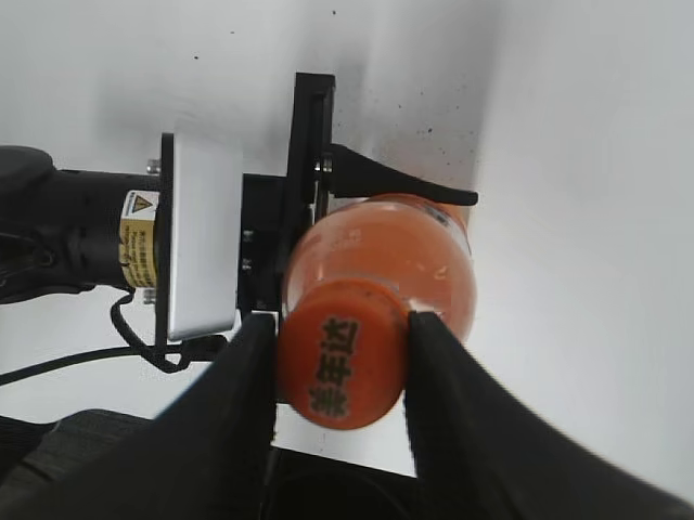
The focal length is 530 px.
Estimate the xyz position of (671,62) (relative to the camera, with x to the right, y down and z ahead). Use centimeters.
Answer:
(18.1, -10.0, 30.0)

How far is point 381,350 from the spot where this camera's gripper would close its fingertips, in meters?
0.016

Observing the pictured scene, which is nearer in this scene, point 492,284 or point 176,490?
point 176,490

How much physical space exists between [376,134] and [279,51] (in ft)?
0.277

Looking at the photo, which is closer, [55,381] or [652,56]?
[652,56]

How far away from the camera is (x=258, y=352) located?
9.7cm

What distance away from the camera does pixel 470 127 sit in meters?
0.329

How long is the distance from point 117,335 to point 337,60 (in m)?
0.258

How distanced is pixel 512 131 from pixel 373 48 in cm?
10.1

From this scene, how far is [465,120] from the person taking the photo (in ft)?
1.081

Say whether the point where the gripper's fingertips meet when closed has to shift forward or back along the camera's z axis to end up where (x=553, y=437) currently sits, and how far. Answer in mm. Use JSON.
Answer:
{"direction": "back", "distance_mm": 48}

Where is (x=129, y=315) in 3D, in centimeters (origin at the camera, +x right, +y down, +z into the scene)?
(-16.3, 5.6, 39.6)

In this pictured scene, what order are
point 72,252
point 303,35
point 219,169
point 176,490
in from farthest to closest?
point 303,35
point 72,252
point 219,169
point 176,490

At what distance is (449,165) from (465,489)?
0.282m

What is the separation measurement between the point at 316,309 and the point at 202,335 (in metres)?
0.077

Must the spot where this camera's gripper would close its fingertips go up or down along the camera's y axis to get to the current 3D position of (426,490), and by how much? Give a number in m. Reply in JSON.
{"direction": "down", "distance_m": 0.020}

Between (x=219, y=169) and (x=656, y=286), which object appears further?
(x=656, y=286)

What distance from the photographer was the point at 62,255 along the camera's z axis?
0.758 ft

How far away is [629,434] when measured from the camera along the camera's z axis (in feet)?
1.104

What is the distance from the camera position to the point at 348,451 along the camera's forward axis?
1.241ft

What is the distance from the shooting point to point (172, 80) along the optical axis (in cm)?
36.8

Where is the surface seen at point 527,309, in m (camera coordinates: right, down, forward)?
(0.113, 0.043, 0.338)

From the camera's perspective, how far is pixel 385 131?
341 mm

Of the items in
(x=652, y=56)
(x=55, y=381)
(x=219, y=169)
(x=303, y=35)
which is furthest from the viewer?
(x=55, y=381)

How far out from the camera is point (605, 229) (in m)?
0.321

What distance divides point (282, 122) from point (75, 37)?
0.164 m

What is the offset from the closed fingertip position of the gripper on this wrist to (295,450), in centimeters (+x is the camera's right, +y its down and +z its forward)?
(-3.8, 12.6, 26.6)
